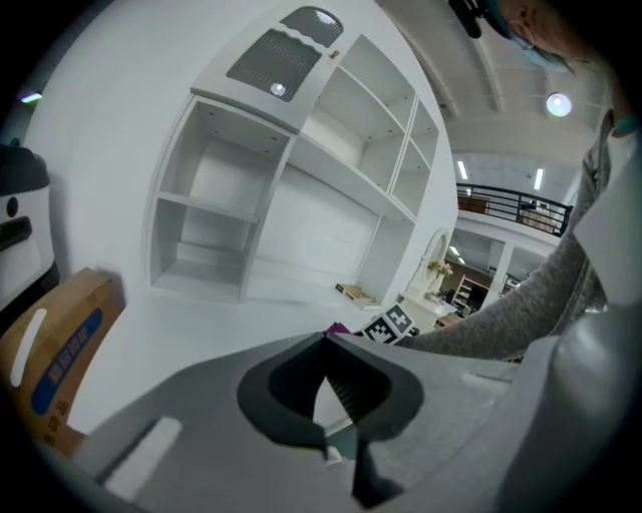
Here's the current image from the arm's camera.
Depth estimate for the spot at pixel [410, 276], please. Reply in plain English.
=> The depth of the spot at pixel [410, 276] is 142.7 centimeters.
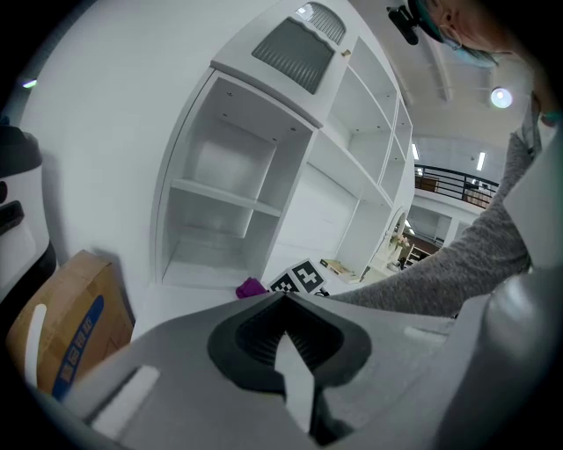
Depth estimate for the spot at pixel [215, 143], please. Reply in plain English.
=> The depth of the spot at pixel [215, 143] is 39.6 centimeters.
